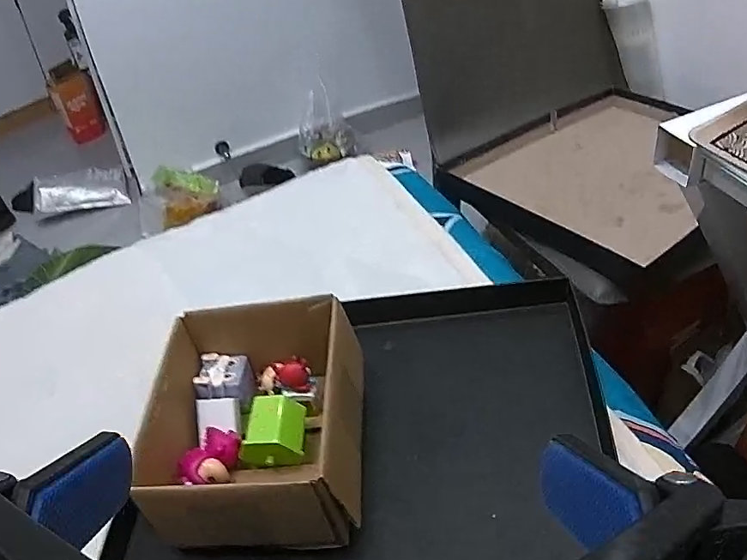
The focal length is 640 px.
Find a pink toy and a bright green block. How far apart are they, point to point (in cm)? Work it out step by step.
Pink toy: at (209, 463), depth ≈ 50.5 cm
Bright green block: at (275, 429), depth ≈ 50.9 cm
Difference in the image plane ≈ 6.2 cm
Depth difference = 50.9 - 50.5 = 0.4 cm
Total distance = sqrt(difference in the image plane^2 + depth difference^2) = sqrt(6.2^2 + 0.4^2) = 6.2 cm
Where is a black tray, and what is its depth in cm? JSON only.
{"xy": [471, 375], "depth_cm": 57.8}
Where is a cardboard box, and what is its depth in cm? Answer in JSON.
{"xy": [290, 506], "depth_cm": 41.3}
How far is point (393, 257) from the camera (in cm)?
72.9
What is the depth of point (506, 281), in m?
0.668
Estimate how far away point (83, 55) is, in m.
1.706
